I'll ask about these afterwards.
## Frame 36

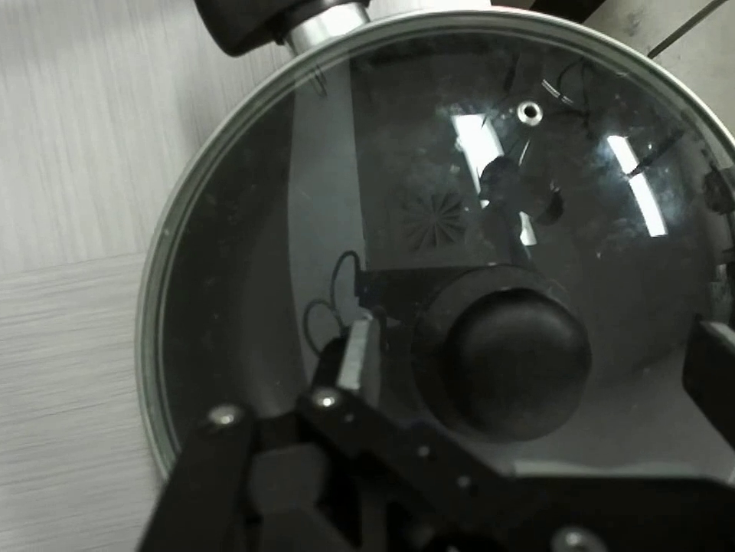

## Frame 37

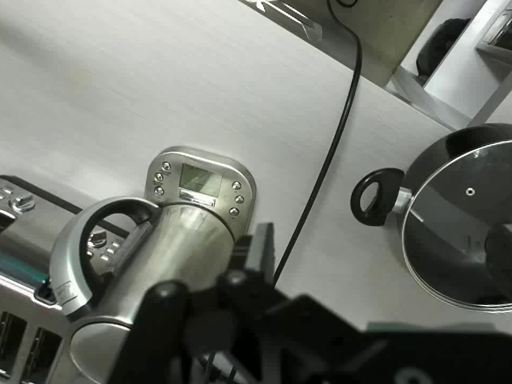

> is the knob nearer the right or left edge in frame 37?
left
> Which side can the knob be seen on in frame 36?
right
